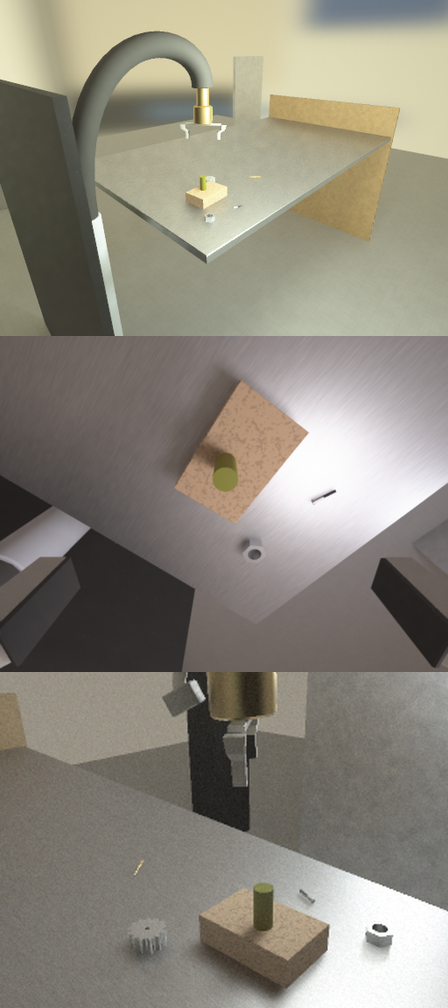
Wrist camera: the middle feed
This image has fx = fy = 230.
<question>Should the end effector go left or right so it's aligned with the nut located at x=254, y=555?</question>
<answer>Right.</answer>
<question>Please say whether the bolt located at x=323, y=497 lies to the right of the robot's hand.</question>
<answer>Yes.</answer>
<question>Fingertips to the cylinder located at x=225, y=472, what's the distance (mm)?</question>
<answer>143 millimeters.</answer>
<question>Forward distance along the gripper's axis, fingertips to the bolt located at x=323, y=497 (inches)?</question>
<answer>9.2 inches.</answer>
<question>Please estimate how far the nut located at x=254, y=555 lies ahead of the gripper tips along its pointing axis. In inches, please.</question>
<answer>9.4 inches.</answer>
